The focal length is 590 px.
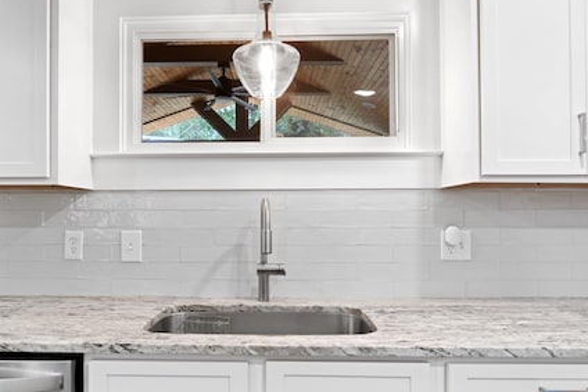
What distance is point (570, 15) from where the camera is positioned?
1938 mm

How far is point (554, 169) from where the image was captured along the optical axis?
1.94 meters

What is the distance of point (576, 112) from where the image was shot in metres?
1.93

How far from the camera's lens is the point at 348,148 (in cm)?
231

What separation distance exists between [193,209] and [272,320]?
1.75ft

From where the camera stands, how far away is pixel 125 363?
1500mm

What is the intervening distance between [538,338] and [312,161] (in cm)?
105

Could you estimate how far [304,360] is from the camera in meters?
1.50

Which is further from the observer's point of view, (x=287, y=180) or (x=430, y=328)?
(x=287, y=180)

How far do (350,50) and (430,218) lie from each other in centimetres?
73

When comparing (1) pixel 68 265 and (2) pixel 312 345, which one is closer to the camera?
(2) pixel 312 345

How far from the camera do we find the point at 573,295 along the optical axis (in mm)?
2274

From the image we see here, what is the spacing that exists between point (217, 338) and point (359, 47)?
4.45 feet

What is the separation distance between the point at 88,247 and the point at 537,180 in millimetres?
1639

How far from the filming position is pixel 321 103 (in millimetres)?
2352

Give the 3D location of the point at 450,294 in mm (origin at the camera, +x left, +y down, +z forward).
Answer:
(-594, 377, 2283)

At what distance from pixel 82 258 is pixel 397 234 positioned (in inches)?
48.2

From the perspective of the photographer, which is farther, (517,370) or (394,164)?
(394,164)

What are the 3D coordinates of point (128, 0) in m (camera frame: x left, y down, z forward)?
(0.65, -0.77, 2.32)

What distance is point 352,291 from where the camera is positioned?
228 centimetres

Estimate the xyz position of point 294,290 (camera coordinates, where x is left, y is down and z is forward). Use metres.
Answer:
(0.00, 0.36, 2.28)
